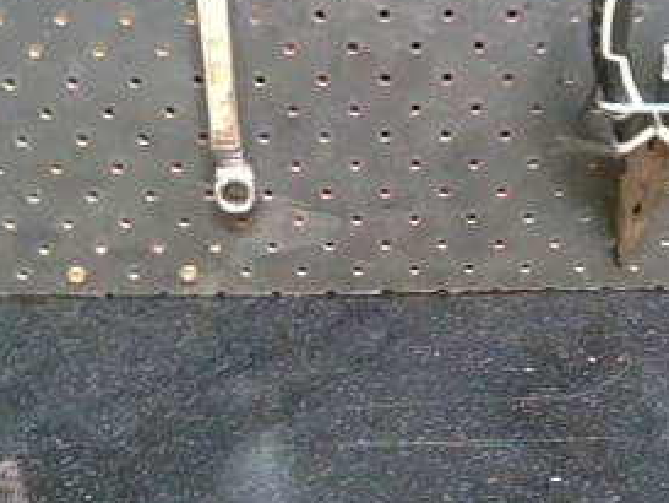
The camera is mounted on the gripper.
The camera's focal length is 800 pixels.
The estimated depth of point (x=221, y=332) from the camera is 14.1 inches.
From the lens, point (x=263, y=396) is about 12.8 inches away.
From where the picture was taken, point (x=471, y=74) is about 12.8 inches away.
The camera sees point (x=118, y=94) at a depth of 13.2 inches.
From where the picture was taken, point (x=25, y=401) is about 13.0 inches away.
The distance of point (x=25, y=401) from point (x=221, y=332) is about 3.3 inches.
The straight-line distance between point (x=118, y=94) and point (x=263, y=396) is 5.5 inches.
